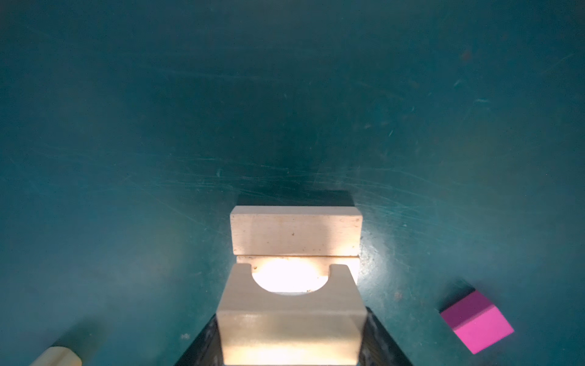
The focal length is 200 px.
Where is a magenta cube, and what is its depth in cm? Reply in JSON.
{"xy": [474, 318], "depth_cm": 13.6}
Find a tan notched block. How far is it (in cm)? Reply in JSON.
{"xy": [271, 230], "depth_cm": 11.7}
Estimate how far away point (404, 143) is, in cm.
11.5
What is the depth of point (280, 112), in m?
0.111
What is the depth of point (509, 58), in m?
0.102
